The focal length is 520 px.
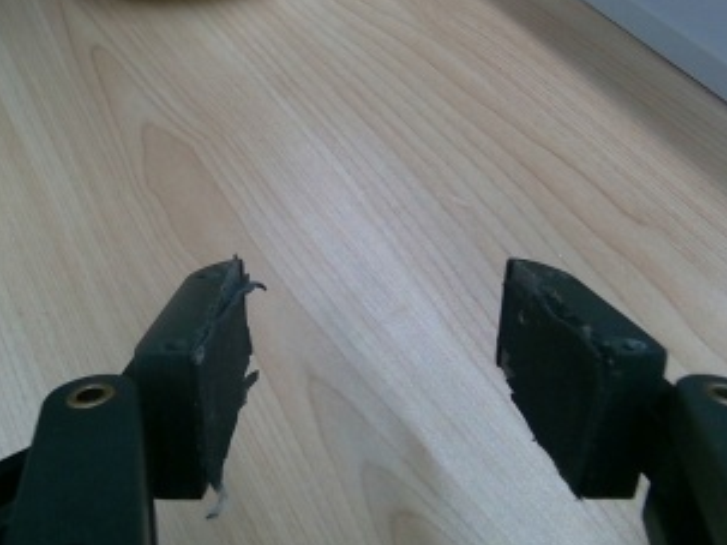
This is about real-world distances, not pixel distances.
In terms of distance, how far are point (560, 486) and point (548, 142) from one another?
0.416 ft

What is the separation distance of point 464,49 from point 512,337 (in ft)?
0.580

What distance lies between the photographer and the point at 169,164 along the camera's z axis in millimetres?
201

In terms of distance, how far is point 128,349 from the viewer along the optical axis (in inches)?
6.53

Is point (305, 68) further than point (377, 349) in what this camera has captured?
Yes

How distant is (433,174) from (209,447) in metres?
0.149

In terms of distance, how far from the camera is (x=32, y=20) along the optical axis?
0.240m

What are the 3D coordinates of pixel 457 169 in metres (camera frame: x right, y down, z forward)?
(0.035, -0.040, 0.202)

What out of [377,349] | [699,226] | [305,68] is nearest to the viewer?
[377,349]

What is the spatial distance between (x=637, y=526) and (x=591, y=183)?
0.381 feet

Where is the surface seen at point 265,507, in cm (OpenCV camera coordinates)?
(-2.8, 6.6, 14.6)

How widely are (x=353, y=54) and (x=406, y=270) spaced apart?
0.109 metres

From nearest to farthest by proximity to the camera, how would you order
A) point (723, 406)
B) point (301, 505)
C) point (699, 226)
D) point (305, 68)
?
point (723, 406), point (301, 505), point (699, 226), point (305, 68)

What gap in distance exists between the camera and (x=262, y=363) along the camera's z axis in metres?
0.165

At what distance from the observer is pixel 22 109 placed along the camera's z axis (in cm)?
21.4

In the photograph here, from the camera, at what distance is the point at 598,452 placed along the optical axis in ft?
0.246

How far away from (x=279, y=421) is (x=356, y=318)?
0.041m

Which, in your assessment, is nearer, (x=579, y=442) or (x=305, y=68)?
(x=579, y=442)

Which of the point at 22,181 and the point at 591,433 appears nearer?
the point at 591,433

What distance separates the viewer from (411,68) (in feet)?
0.746

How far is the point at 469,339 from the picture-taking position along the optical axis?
0.170 meters

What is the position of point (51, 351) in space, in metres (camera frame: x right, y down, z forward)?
(-0.103, 0.026, 0.165)

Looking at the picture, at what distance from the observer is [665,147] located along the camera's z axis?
0.684 ft
